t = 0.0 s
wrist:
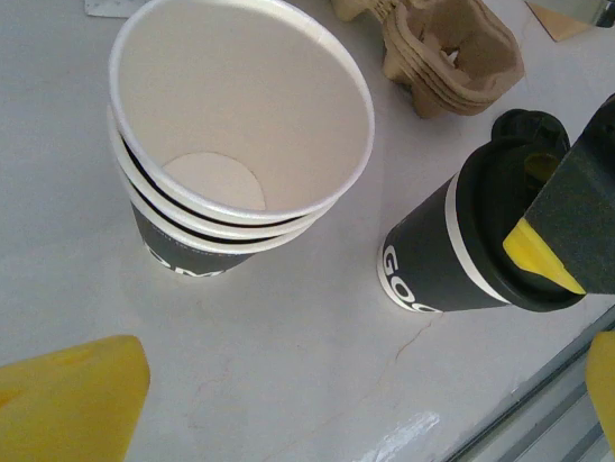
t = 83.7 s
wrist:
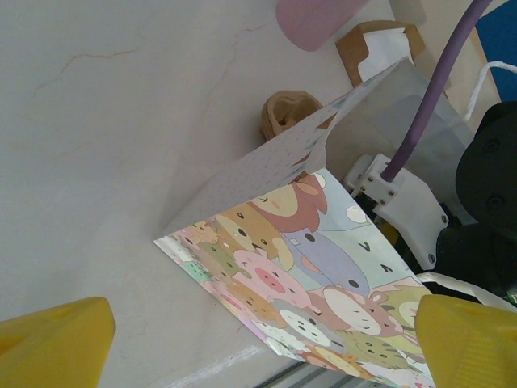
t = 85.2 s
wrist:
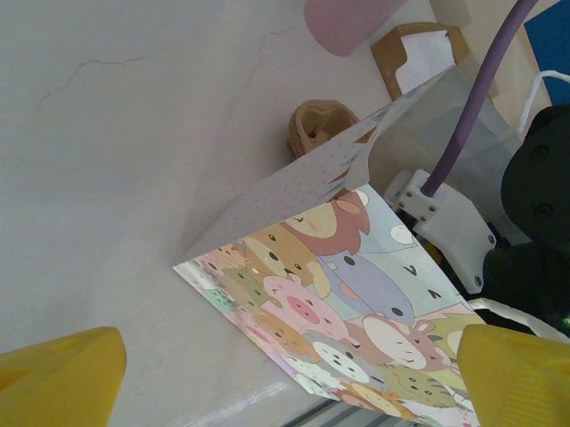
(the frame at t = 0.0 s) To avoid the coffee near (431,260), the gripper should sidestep left.
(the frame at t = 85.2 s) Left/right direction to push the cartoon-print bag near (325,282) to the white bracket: right.
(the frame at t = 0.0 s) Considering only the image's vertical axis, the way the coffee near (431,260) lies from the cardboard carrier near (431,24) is down.
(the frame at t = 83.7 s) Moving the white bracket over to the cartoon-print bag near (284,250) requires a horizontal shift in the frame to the left.
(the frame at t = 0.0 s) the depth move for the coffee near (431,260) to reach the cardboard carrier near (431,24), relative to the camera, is farther
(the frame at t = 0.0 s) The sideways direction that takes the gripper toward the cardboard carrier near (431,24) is right.
